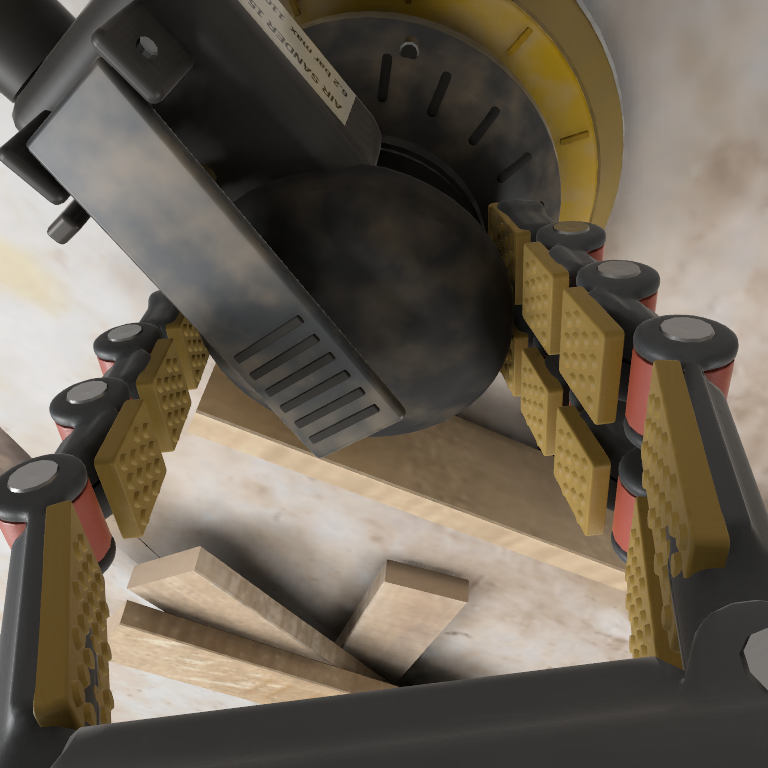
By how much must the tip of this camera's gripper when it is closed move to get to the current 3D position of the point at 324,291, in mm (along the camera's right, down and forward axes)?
(-5, -6, -22)

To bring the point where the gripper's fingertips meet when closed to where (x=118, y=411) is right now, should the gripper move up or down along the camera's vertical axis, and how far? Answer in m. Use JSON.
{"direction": "down", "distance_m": 0.020}

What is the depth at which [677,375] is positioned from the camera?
0.094 m

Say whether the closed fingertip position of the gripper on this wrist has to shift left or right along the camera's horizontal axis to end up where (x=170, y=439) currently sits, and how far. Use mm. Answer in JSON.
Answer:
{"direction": "left", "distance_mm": 37}

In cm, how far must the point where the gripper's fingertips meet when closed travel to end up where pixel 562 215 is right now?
8.3

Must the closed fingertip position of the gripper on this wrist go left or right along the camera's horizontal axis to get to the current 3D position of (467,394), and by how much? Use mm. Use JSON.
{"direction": "right", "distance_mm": 29}

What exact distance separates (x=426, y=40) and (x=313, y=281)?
0.070 m

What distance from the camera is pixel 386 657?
46.6cm

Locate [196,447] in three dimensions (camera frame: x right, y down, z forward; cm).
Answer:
(-9.7, 3.3, 34.6)

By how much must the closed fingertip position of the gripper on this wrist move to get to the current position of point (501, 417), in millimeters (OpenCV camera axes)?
(62, 30, 139)

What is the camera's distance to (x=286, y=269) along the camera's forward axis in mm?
130

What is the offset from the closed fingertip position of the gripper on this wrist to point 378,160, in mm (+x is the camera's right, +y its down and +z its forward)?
(7, -39, -8)

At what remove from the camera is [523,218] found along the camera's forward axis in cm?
15.7

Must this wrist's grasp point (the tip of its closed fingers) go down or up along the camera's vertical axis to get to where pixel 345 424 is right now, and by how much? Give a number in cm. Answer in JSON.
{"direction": "down", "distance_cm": 2.4}

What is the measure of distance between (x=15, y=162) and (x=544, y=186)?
128 millimetres

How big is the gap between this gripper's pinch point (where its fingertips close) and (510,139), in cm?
6.3

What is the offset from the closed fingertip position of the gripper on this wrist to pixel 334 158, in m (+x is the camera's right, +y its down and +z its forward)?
(-0.002, -0.032, -0.030)

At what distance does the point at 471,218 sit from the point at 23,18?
99 mm

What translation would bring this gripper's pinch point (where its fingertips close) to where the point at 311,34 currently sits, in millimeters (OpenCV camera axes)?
(-10, -73, -1)

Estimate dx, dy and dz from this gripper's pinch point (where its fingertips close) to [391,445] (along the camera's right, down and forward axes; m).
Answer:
(0.011, 0.040, 0.111)
